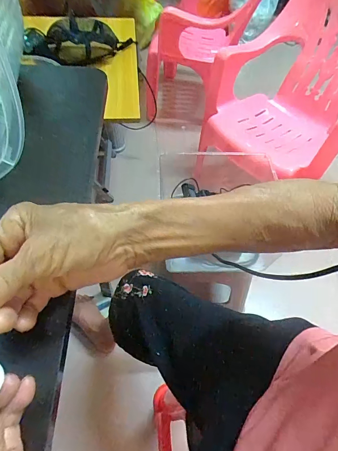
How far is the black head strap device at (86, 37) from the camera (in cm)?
100.6
